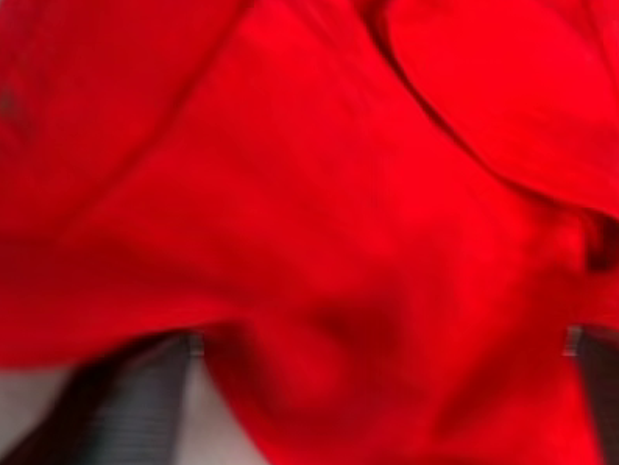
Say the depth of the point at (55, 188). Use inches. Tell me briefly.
The point at (55, 188) appears at a camera distance of 3.7 in.
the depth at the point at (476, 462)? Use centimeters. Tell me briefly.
Relative to the camera, the point at (476, 462) sits at a depth of 12.1 cm.
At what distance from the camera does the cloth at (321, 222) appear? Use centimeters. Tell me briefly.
Measured from the camera, the cloth at (321, 222) is 11.7 cm away.
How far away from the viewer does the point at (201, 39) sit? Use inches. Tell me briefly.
From the viewpoint of this photo, the point at (201, 39) is 4.4 in away.
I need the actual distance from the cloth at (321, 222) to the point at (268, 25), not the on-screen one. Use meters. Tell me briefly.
The estimated distance from the point at (268, 25) to the cloth at (321, 222) is 0.039 m.
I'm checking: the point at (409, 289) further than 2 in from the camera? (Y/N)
Y.
